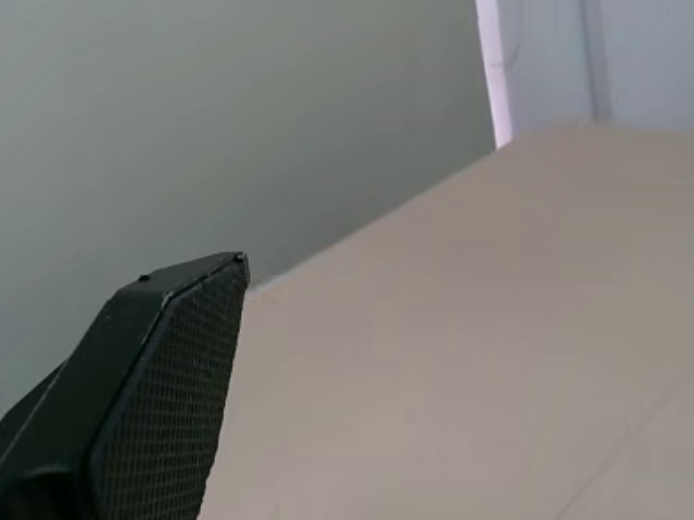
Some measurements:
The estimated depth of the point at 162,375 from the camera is 73mm.
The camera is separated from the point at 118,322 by 75mm.
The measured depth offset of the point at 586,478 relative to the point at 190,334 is 310mm.
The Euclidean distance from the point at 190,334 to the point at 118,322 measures 9mm.
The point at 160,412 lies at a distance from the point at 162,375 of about 4mm.
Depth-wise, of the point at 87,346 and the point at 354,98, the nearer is the point at 87,346.
